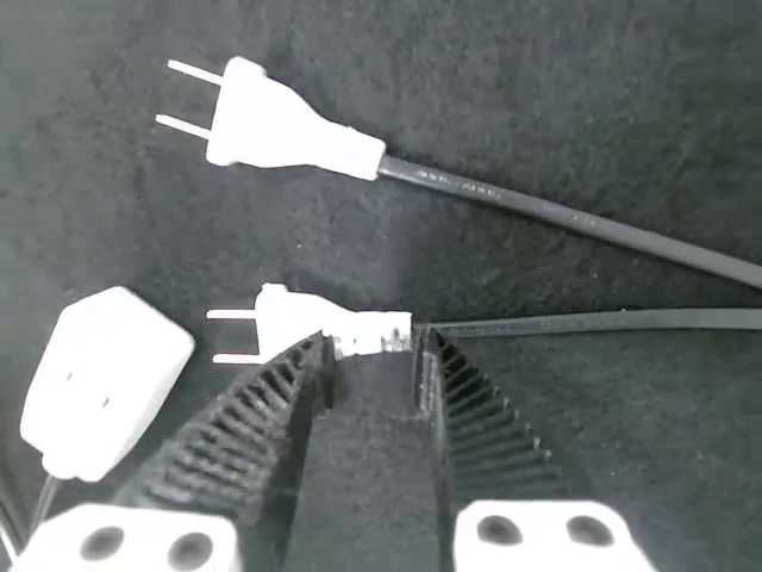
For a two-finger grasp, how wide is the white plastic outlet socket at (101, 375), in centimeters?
3.3 cm.
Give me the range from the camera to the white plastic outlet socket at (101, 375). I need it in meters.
0.144 m.
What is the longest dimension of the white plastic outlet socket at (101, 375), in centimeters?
5.7 cm.
